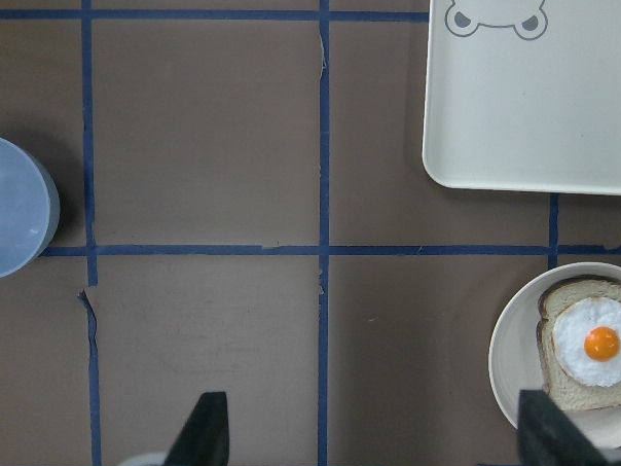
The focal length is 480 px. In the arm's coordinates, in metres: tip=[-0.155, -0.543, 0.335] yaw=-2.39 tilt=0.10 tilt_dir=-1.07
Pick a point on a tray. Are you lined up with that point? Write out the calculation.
Tray: at (542, 83)
Spot straight below the gripper: (338, 283)
Gap right in the image ≈ 0.211 m
Gap up in the image ≈ 0.201 m
Image right, in the arm's axes = (cos(yaw), sin(yaw)) = (cos(-2.39), sin(-2.39)) = (-0.731, -0.683)
Image up, in the arm's axes = (-sin(yaw), cos(yaw)) = (0.683, -0.731)
Move = gap right * image right + gap up * image up = 0.211 * (-0.731, -0.683) + 0.201 * (0.683, -0.731) = (-0.017, -0.291) m
Target = tip + move = (-0.155, -0.543) + (-0.017, -0.291) = (-0.172, -0.834) m
Length of the move = sqrt((-0.017)^2 + (-0.291)^2) = 0.291 m
Lined up (within 0.02 m)? 0.291 >= 0.02, so no
